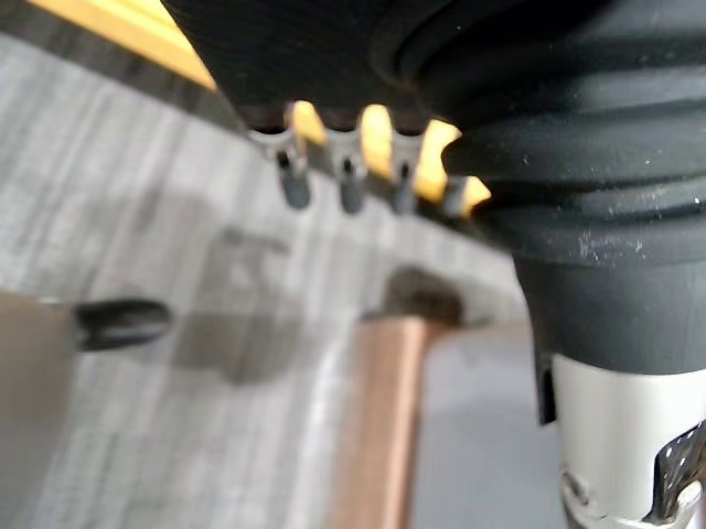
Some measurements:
more distant: the point at (360,123) or the point at (514,228): point at (360,123)
the point at (520,247) depth value (centimetres): 6.1
range the point at (372,294) to the point at (514,228) (centimetres): 61.8
the point at (372,294) observed depth (centimetres): 67.7
the point at (147,287) camera distance (centimetres): 49.6
dist the point at (118,83) to the point at (147,287) (centimetres): 31.6
camera depth of the point at (118,83) (centimetres): 51.2
